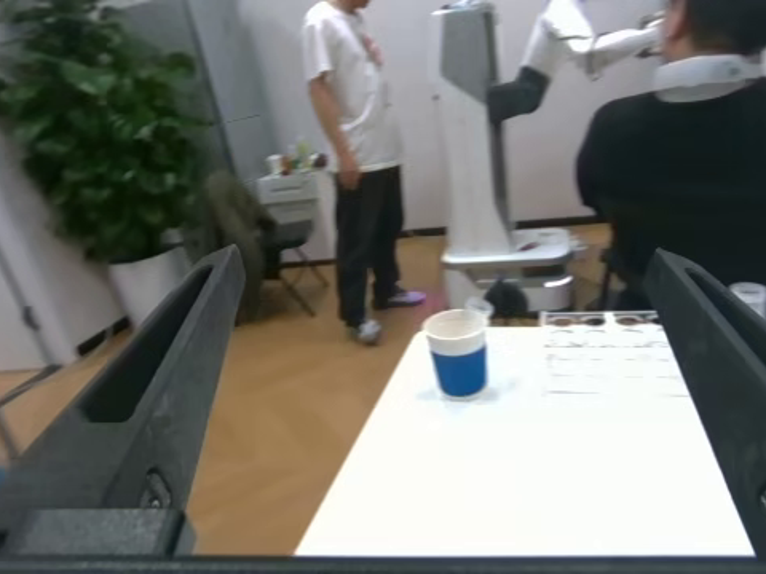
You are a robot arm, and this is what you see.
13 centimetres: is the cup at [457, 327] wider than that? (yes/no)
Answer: No
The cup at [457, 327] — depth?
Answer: 63.1 centimetres, roughly.
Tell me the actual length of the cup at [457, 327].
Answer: 10.2 centimetres, roughly.
